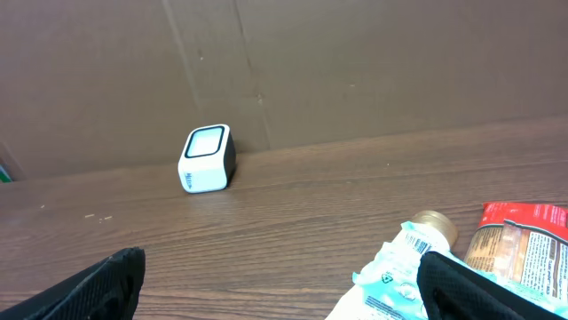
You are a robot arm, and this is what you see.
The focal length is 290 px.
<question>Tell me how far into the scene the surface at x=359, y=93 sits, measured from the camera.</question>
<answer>It's 57 centimeters away.</answer>
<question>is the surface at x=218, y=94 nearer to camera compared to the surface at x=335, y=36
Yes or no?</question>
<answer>No</answer>
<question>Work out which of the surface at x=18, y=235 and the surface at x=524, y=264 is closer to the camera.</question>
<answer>The surface at x=524, y=264 is the nearer one.</answer>
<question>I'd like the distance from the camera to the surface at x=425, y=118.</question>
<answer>56 centimeters, roughly.</answer>
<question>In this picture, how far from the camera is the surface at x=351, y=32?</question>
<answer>Roughly 52 centimeters.</answer>
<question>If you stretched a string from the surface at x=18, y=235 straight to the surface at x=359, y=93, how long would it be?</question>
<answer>Straight line: 71 centimeters.</answer>
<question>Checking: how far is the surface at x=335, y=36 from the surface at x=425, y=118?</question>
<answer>Best guess: 24 centimeters.</answer>
